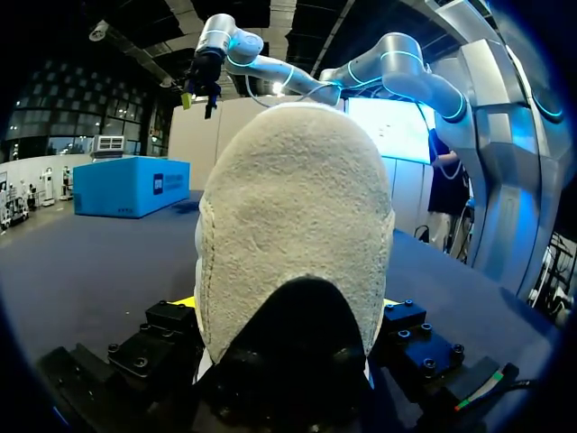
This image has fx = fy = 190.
viewer distance to pixel (233, 102): 2.10 meters
distance from camera to pixel (388, 294): 0.17 meters
farther from viewpoint pixel (426, 96) vs pixel (150, 136): pixel (150, 136)
direct distance pixel (400, 142)–pixel (388, 294): 1.91 meters
distance pixel (426, 96) to pixel (233, 102): 2.43 meters
depth at pixel (423, 213): 2.12 meters
